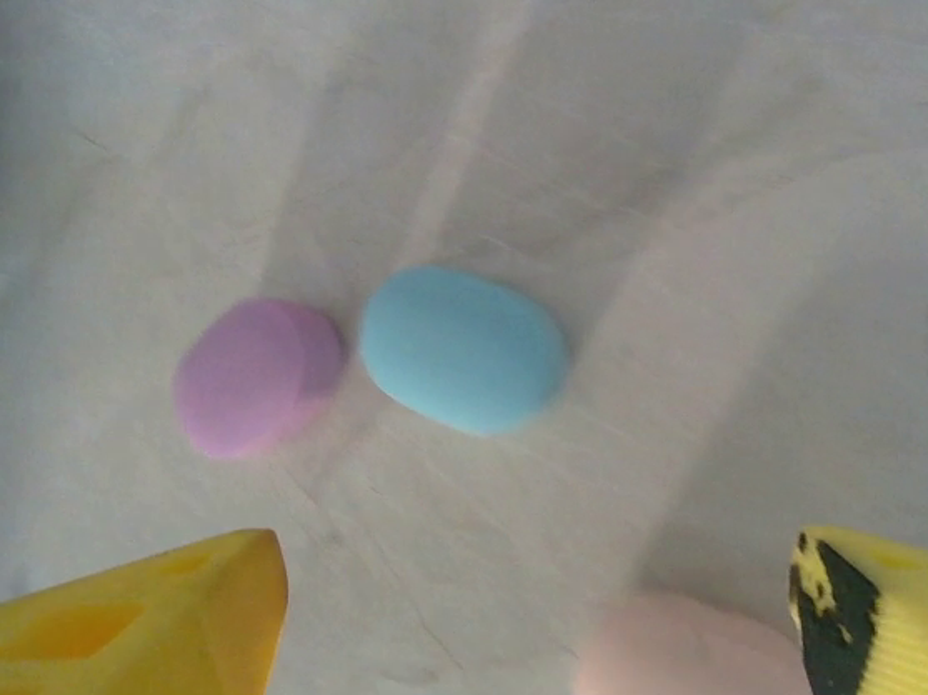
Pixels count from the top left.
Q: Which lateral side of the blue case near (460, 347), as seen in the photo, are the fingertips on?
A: right
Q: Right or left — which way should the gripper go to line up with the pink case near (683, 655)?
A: right
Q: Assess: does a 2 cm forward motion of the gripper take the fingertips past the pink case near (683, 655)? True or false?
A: False.
